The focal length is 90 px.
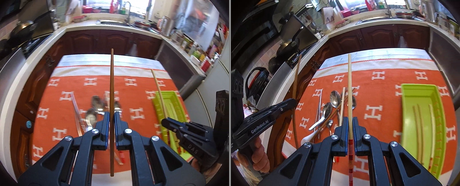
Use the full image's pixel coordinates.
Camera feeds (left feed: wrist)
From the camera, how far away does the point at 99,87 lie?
14.62 inches

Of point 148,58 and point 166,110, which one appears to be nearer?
point 166,110

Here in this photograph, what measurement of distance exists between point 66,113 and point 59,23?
116.3 cm

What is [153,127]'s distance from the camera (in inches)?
11.35

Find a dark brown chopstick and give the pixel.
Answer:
(112, 88)

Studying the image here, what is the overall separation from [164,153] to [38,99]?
0.612 m

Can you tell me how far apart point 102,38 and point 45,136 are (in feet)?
3.353

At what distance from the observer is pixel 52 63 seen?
1.911 feet

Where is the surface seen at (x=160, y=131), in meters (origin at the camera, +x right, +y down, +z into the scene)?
(0.185, 0.158, 0.278)

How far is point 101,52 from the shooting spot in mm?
1052

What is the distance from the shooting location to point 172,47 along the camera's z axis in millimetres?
742

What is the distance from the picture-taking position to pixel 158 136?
265 millimetres

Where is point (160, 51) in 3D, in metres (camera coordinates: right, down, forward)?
(0.665, -0.533, 1.011)

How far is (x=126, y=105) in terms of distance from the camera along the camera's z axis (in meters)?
0.335

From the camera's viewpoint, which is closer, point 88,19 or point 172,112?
point 172,112

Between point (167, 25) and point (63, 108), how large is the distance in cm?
134.4

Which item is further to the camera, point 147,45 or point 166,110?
point 147,45

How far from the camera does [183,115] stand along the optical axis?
0.286 metres
